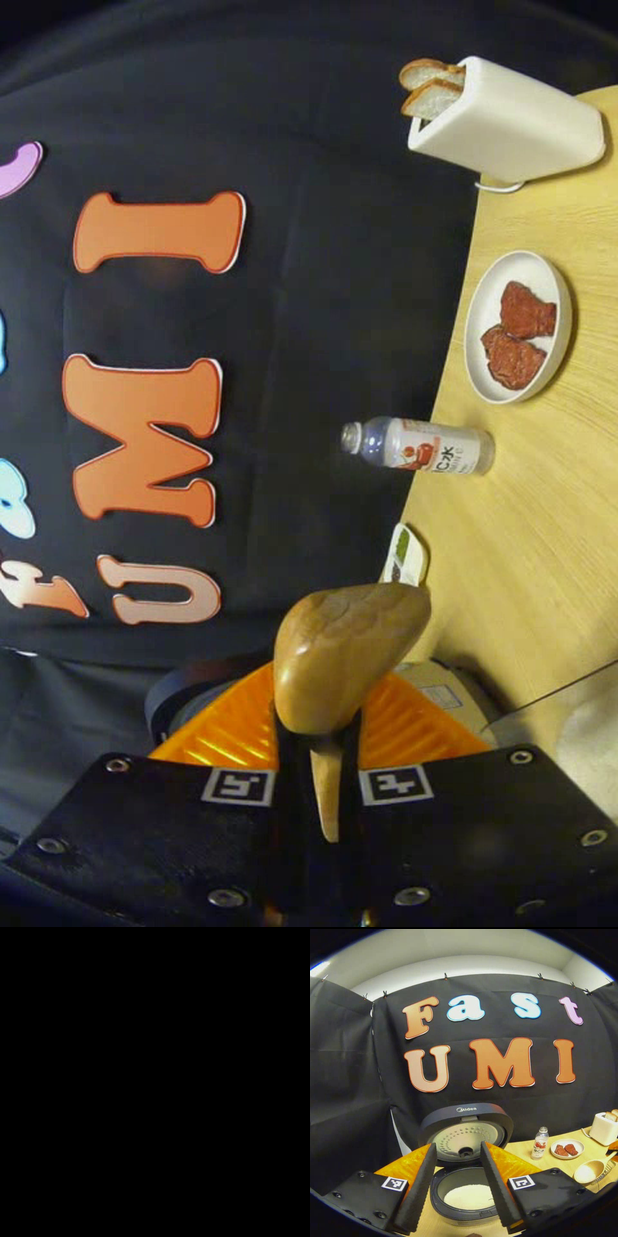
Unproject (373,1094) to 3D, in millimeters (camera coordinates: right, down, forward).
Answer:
(-631, 93, 799)

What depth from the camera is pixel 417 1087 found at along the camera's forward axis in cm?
92.3

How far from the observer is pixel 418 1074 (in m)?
0.898

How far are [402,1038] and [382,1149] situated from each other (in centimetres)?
96.1

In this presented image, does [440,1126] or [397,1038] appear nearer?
[440,1126]

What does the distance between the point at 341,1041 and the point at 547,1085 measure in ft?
4.115

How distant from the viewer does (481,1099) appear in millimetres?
795

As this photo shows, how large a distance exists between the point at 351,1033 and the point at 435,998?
653 mm

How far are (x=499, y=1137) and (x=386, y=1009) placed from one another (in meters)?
1.288

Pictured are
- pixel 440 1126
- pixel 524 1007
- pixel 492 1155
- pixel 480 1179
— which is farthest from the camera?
pixel 524 1007

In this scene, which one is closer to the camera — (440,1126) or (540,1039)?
(440,1126)

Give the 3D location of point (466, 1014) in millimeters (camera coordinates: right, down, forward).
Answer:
(22, -481, 754)

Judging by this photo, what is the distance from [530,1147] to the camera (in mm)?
642

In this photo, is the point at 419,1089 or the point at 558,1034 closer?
the point at 558,1034

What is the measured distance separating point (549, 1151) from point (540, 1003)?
965mm

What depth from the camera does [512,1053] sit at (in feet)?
2.322

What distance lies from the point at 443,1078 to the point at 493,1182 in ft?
2.630

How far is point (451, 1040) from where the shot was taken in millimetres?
795

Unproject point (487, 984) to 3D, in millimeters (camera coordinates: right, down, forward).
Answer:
(172, -757, 694)

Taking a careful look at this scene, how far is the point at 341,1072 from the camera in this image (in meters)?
0.541

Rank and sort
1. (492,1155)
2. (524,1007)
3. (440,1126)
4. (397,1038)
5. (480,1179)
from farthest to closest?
1. (397,1038)
2. (524,1007)
3. (480,1179)
4. (440,1126)
5. (492,1155)

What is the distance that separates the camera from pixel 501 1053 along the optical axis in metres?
0.728

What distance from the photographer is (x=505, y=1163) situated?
0.312 feet
